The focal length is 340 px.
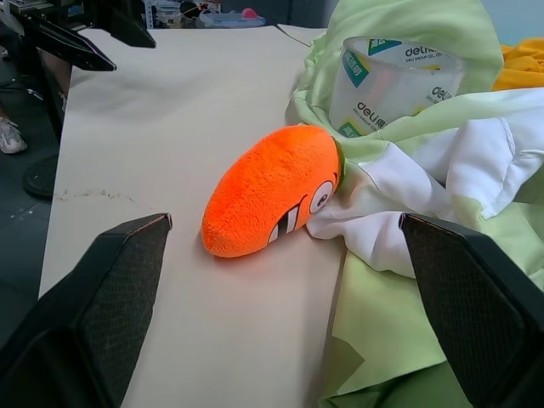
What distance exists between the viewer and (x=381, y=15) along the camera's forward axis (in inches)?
12.64

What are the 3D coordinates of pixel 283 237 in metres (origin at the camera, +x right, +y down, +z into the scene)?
(0.010, 0.021, 0.208)

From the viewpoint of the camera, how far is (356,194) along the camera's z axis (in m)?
0.20

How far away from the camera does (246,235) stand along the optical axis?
0.17 meters

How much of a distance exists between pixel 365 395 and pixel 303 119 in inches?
9.62

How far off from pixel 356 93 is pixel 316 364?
7.91 inches

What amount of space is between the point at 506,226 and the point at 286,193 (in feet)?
0.33

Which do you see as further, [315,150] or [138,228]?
[315,150]

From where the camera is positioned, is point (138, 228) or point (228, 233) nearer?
point (138, 228)

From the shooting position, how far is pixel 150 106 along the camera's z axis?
0.34m

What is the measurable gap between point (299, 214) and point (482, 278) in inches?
4.78

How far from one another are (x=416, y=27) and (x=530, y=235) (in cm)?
23.0

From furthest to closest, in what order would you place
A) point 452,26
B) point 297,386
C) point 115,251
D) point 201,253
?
point 452,26 → point 201,253 → point 297,386 → point 115,251

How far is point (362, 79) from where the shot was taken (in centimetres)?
25.3

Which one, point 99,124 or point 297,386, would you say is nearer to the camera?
point 297,386

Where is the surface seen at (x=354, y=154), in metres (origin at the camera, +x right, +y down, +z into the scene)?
(0.058, -0.032, 0.223)

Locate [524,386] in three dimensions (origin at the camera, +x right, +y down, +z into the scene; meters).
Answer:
(0.045, 0.032, 0.058)

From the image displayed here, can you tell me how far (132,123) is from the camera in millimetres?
304

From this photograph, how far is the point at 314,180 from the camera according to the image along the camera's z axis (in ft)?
0.59

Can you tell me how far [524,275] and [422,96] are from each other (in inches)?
8.18

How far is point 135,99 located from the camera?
0.34 m

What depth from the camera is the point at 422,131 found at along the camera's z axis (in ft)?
0.75

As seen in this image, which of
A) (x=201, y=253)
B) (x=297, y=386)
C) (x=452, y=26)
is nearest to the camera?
(x=297, y=386)
